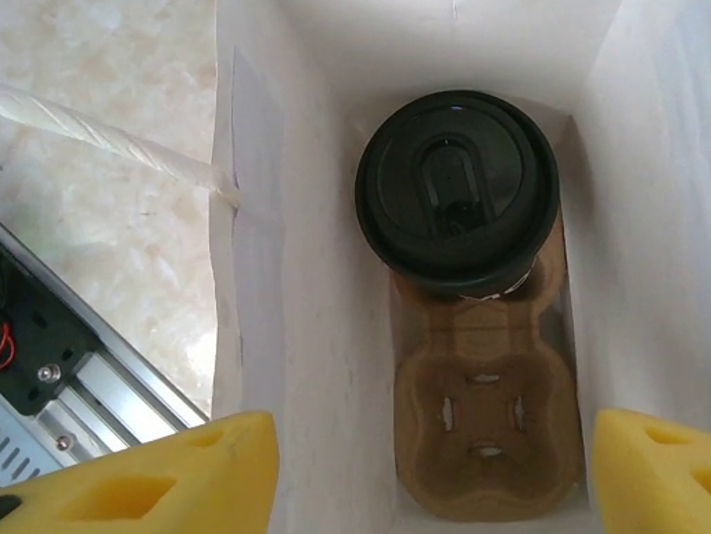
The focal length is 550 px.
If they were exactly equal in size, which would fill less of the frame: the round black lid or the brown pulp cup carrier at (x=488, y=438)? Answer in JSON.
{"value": "the brown pulp cup carrier"}
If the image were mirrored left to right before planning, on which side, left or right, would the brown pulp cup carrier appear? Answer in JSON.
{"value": "left"}
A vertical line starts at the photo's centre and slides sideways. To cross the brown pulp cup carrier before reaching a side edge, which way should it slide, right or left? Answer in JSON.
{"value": "right"}
